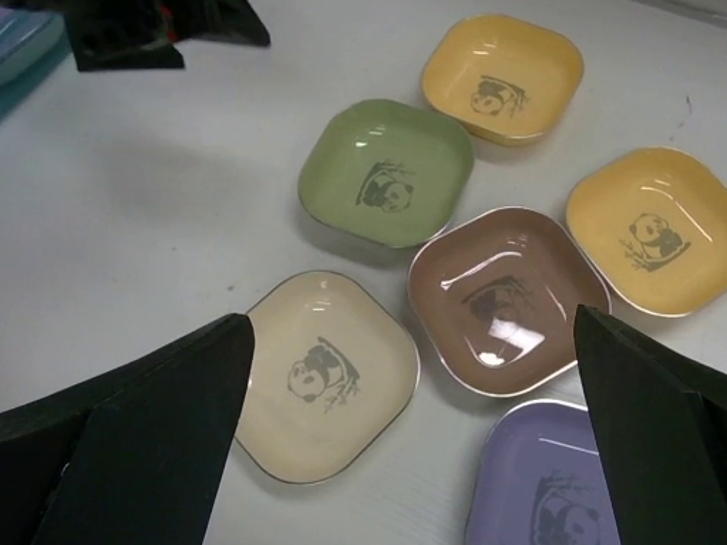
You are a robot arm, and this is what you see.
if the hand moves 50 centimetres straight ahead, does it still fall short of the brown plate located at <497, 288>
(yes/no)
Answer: no
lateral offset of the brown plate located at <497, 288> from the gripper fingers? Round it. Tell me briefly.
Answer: About 6 centimetres right, I think.
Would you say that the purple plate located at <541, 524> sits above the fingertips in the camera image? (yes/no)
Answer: No.
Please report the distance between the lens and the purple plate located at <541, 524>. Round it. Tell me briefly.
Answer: Close to 39 centimetres.
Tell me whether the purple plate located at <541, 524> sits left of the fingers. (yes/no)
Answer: no
